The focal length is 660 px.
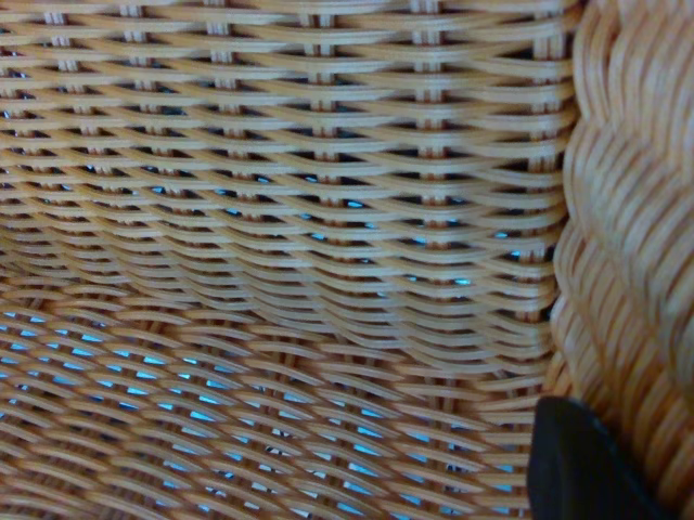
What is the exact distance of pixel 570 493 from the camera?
9.1 cm

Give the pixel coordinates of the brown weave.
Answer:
(282, 237)
